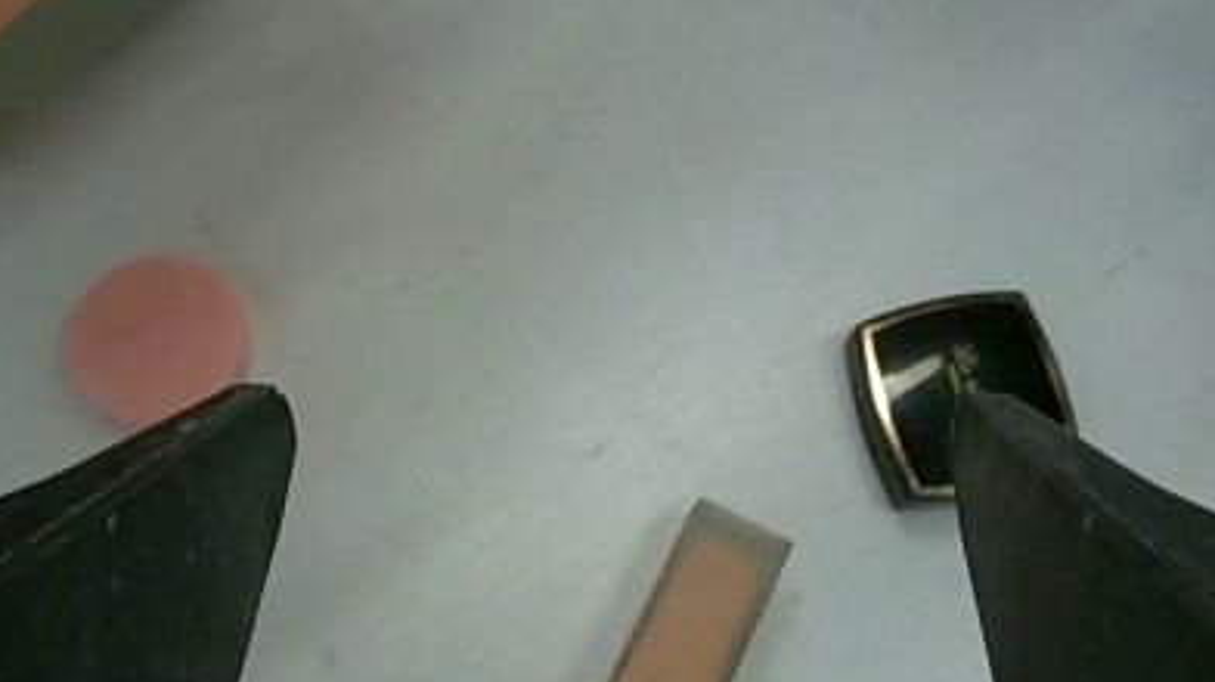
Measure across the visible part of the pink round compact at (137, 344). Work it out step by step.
Real size ≈ 5.6 cm
Edges: (69, 379), (238, 294)
Size in pixels = √((238 − 69)² + (379 − 294)²) = 189 px
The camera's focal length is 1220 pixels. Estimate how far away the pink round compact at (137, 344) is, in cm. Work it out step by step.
Depth = focal length × real size / size in pixels = 1220 × 5.6 / 189 = 36.1 cm
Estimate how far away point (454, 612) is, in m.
0.374
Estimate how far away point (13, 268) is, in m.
0.398
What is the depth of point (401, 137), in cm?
43.2
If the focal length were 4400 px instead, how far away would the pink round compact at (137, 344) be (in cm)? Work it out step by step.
Depth = focal length × real size / size in pixels = 4400 × 5.6 / 189 = 130.4 cm
